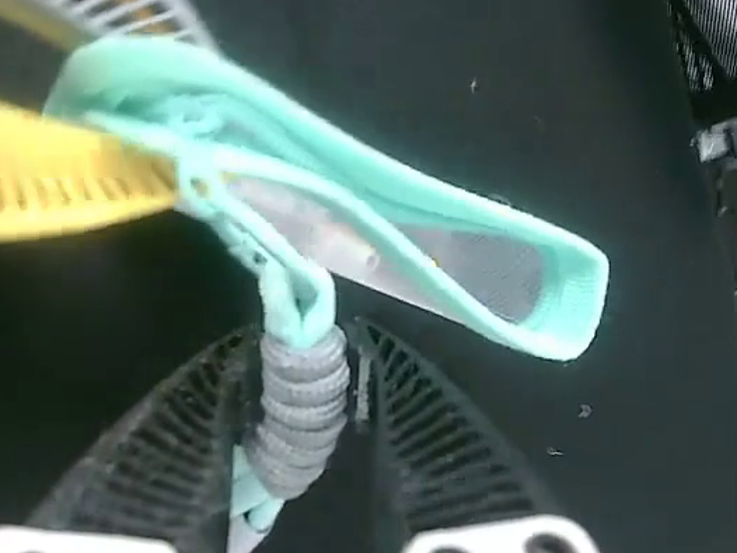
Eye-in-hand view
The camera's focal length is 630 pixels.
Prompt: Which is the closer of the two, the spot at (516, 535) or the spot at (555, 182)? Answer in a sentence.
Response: Looking at the spot at (516, 535) and the spot at (555, 182), what sits nearer the lens is the spot at (516, 535).

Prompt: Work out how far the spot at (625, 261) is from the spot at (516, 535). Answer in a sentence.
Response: The segment joining the spot at (625, 261) and the spot at (516, 535) has a length of 38.9 cm.

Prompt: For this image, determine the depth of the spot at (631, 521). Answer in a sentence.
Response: From the viewpoint of this photo, the spot at (631, 521) is 41.1 cm away.

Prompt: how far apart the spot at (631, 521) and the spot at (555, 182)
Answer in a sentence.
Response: Taking depth into account, the spot at (631, 521) and the spot at (555, 182) are 21.9 cm apart.

